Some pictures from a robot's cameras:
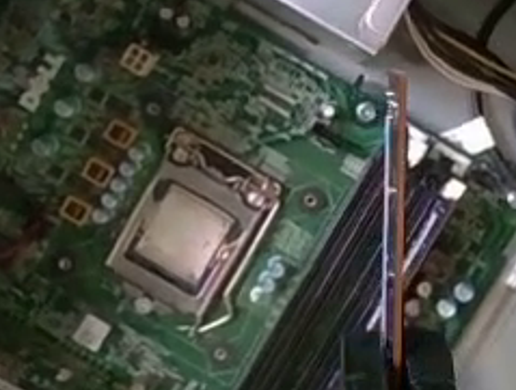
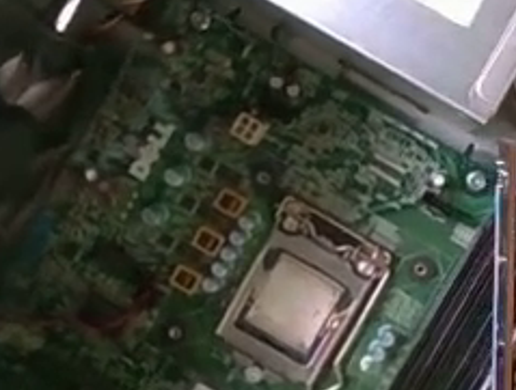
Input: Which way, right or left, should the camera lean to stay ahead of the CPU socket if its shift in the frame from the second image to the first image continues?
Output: left
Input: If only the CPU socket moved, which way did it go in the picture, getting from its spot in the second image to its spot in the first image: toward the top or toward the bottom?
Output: toward the top
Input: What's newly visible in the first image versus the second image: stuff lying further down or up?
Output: down
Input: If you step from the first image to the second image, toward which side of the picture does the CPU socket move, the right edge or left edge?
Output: right edge
